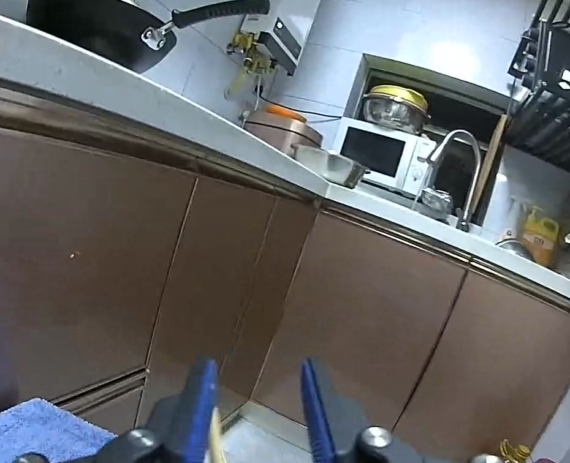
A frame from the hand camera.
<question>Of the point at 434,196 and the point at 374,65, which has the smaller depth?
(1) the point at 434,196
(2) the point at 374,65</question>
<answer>(1) the point at 434,196</answer>
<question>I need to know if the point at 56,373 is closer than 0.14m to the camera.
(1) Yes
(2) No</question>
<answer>(2) No</answer>
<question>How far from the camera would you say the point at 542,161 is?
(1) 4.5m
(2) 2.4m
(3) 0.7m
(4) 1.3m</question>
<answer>(4) 1.3m</answer>
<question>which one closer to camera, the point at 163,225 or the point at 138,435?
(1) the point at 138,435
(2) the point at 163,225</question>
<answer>(1) the point at 138,435</answer>
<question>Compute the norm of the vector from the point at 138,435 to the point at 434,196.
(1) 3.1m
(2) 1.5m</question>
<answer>(2) 1.5m</answer>
